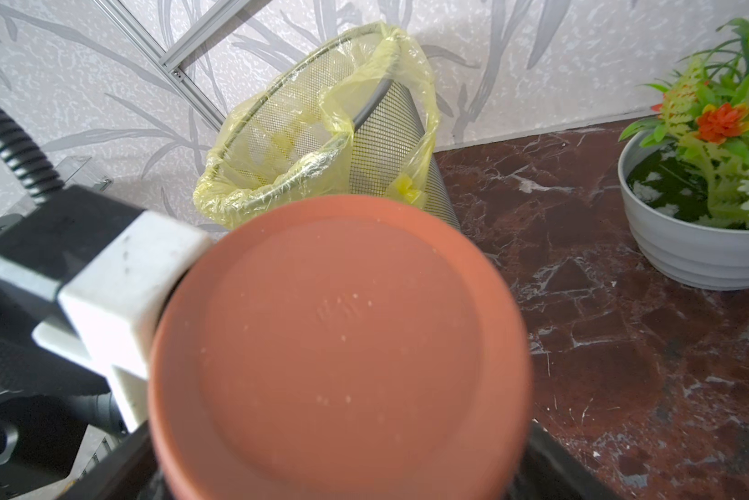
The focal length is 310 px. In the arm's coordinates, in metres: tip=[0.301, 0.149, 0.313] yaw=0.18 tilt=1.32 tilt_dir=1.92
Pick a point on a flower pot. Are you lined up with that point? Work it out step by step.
Flower pot: pixel (687, 257)
Where the gripper would land if lowered straight down: (336, 404)
Error right in the image: about 0.190 m
Error up in the image: about 0.134 m
Image right, in the arm's axes = (cos(yaw), sin(yaw)) = (cos(0.18), sin(0.18)) = (0.984, 0.179)
Image up, in the arm's axes = (-sin(yaw), cos(yaw)) = (-0.179, 0.984)
Move = error right * image right + error up * image up = 0.190 * (0.984, 0.179) + 0.134 * (-0.179, 0.984) = (0.163, 0.166) m
New position = tip + move = (0.301, 0.149) + (0.163, 0.166) = (0.464, 0.315) m
Distance to move = sqrt(0.163^2 + 0.166^2) = 0.233 m
Lined up (within 0.02 m)? 0.233 >= 0.02, so no
